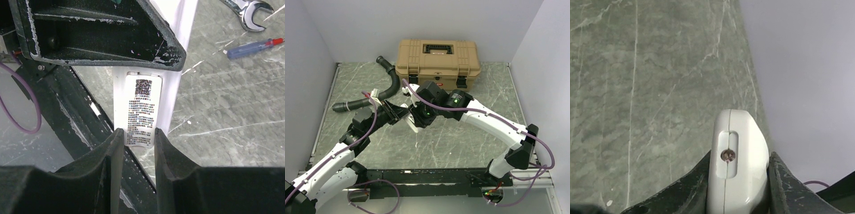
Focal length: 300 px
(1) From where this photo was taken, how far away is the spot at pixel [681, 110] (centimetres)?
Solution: 50.6 cm.
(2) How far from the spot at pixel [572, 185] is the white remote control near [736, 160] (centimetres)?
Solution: 28.0 cm.
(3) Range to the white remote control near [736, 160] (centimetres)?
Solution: 10.2 cm.
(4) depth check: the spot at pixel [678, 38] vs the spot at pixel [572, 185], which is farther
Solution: The spot at pixel [678, 38].
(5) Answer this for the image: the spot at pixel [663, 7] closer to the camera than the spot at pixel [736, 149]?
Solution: Nope.
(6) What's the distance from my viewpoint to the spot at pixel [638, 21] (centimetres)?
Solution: 46.5 cm.
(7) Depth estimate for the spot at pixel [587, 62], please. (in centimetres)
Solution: 37.9 cm.
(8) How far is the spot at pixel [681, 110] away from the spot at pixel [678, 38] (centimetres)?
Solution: 12.8 cm.
